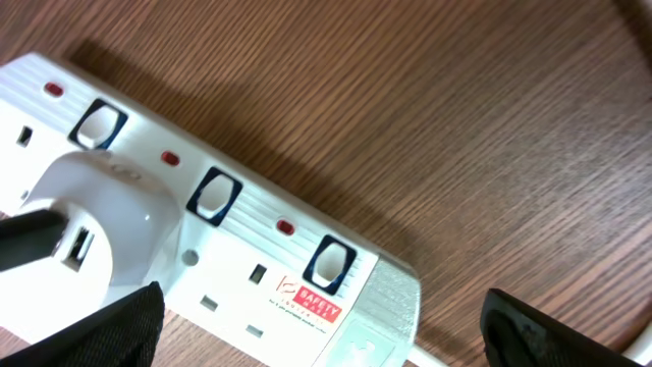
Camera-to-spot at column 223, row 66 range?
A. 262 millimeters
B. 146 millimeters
B

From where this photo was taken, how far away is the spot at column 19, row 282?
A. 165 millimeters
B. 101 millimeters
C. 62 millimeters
B

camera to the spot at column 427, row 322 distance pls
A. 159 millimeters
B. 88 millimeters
A

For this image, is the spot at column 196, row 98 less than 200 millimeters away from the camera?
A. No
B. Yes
B

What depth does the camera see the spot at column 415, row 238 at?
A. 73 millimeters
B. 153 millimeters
B

